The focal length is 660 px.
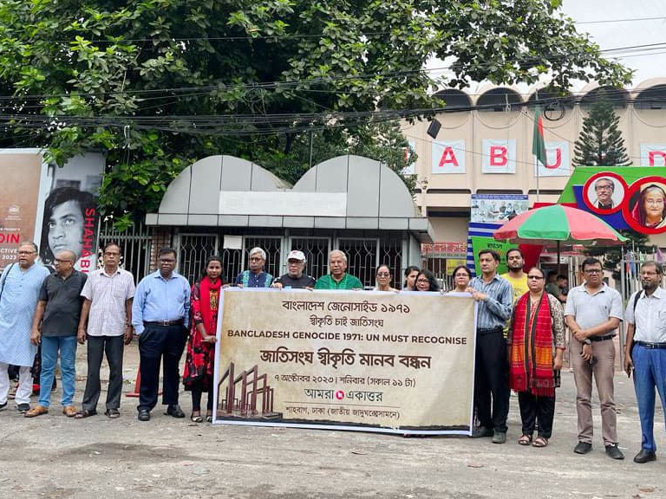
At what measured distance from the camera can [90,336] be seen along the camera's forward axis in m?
6.46

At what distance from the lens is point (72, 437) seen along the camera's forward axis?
5541mm

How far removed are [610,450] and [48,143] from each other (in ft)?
45.0

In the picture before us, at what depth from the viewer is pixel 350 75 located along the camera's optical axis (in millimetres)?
13515

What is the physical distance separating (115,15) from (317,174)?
5.01 metres

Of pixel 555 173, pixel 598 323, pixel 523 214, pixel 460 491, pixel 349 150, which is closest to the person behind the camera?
pixel 460 491

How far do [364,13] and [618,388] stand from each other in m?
9.43

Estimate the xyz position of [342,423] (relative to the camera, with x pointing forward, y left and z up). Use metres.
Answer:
(5.98, -0.09, -1.58)

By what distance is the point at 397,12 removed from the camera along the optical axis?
46.6 feet

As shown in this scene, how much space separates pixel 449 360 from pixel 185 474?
2576mm

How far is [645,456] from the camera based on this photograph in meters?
5.21

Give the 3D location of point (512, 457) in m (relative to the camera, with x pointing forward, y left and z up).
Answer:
(5.24, -1.42, -1.66)

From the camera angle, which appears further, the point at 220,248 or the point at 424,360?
the point at 220,248

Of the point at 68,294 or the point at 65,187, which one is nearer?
the point at 68,294

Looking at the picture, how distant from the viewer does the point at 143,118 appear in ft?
42.1

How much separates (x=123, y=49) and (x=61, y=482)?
34.3 ft

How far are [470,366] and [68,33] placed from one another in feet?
37.2

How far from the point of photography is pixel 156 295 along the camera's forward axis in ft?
21.0

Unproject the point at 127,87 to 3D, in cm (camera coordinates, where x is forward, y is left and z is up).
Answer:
(1356, 421, 334)

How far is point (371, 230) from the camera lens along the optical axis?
12.6m

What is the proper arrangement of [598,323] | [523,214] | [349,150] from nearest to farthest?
[598,323], [523,214], [349,150]

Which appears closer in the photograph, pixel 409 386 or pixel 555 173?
pixel 409 386

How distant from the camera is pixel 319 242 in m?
12.8
